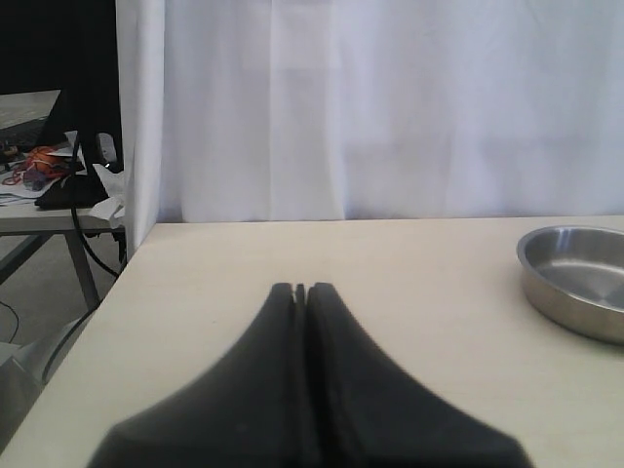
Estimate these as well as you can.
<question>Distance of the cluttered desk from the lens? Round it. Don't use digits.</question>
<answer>Ninety-five centimetres.</answer>
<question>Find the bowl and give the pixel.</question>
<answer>(575, 279)</answer>
